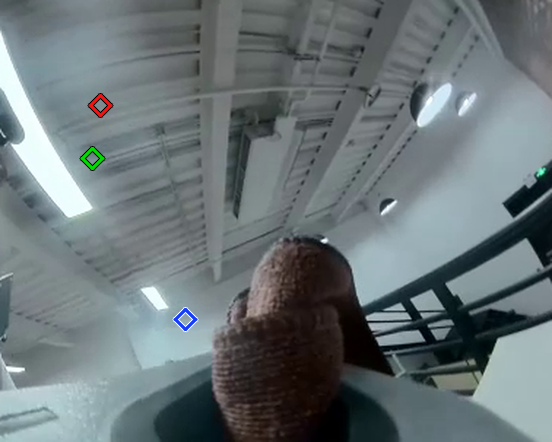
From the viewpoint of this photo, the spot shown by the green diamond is 1.49 meters away.
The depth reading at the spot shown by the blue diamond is 4.03 meters.
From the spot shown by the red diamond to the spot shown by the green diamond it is 0.47 meters.
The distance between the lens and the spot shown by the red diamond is 1.25 meters.
